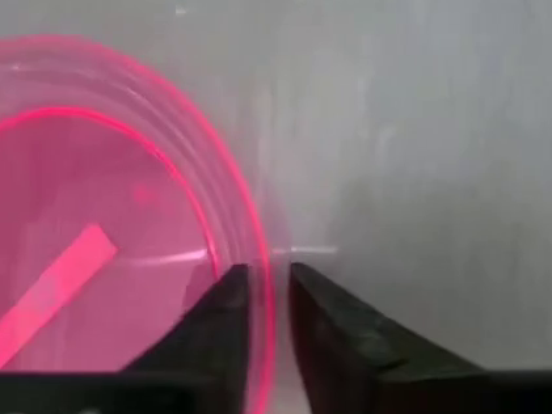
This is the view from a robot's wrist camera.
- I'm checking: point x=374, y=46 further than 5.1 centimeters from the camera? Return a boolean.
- true
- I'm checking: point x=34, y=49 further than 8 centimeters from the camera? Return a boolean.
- true
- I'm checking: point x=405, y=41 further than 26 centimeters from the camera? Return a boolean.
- false
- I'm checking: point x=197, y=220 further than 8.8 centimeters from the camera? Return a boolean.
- true
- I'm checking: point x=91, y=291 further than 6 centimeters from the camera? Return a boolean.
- true
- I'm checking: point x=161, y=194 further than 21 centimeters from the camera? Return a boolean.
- false
